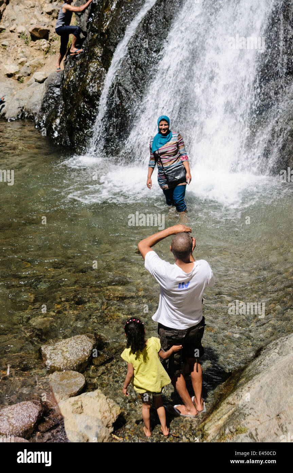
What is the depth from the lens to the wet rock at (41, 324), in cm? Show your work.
Opposite edges: (28, 321), (53, 321)
Physical span parallel to the image plane ≈ 30.6 cm
Span in pixels = 53 - 28 = 25 px
Focal length ≈ 390 px
Distance = focal length * physical span / span in pixels = 390 * 30.6 / 25 = 477.4 cm
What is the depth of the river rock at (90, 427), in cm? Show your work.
Opposite edges: (64, 429), (108, 429)
Physical span parallel to the image plane ≈ 36.1 cm
Span in pixels = 108 - 64 = 44 px
Distance = focal length * physical span / span in pixels = 390 * 36.1 / 44 = 320.0 cm
